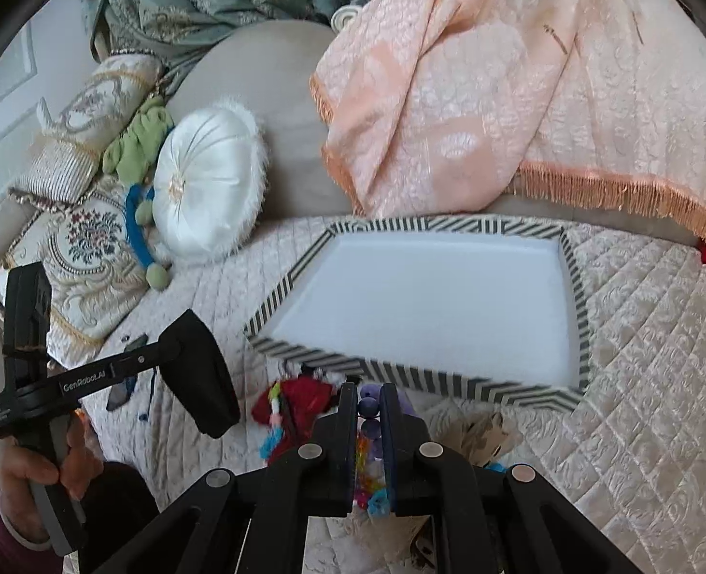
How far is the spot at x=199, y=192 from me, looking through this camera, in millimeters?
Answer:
530 mm
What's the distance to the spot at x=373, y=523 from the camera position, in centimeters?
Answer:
16.3 cm
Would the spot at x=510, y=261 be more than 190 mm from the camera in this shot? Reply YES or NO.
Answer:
YES
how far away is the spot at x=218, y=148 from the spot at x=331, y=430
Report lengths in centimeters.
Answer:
58.9 cm
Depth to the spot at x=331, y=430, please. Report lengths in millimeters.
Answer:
82 mm
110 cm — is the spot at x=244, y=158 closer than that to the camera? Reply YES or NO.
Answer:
YES
